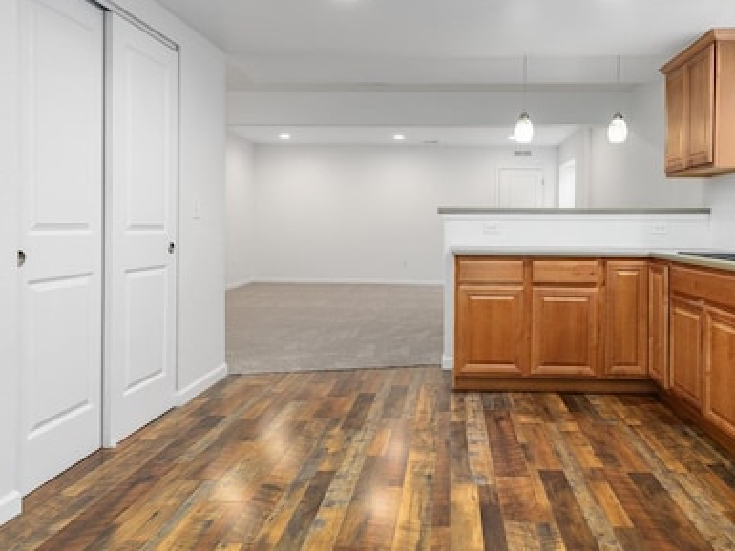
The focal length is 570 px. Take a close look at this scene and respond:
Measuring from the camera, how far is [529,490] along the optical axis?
7.30 ft

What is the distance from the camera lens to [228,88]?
241 inches

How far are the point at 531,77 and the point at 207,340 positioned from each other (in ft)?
10.9

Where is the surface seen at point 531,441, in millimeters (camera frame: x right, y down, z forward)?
(797, 790, 2743)

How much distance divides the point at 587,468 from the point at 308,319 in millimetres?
4154

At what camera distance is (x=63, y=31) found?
2513mm

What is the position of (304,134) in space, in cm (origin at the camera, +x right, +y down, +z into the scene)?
(-90, -212, 851)

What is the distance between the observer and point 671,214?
3829mm

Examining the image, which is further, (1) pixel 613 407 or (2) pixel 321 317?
(2) pixel 321 317

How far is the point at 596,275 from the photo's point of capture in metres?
3.37

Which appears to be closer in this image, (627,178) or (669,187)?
(669,187)

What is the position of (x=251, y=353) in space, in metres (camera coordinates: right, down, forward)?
(-0.89, 0.60, 4.76)

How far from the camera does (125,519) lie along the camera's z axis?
2.20 metres

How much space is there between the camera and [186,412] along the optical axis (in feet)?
11.1

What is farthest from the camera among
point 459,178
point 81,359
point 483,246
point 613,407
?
point 459,178

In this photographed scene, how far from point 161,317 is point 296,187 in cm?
652

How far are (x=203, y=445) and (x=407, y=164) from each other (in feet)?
23.2

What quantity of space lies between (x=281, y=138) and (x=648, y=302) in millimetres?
6790

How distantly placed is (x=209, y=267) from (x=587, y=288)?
2411 millimetres

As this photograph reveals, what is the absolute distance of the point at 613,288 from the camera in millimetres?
3360

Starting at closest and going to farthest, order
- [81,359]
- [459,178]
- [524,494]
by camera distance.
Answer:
[524,494] → [81,359] → [459,178]

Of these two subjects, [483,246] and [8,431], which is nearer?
[8,431]

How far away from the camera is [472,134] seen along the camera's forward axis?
8.05 m
